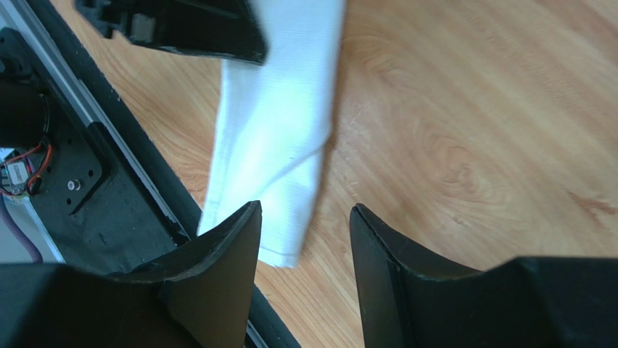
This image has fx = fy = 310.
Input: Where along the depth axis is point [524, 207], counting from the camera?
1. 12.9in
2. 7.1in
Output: 2
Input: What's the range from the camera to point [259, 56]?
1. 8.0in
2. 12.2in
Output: 1
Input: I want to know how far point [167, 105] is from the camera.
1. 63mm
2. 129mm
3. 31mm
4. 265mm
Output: 4
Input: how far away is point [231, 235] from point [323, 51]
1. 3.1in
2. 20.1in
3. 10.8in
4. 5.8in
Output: 4
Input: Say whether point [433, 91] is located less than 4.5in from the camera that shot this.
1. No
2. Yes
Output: 1
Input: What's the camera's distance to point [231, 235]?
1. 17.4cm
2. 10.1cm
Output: 2
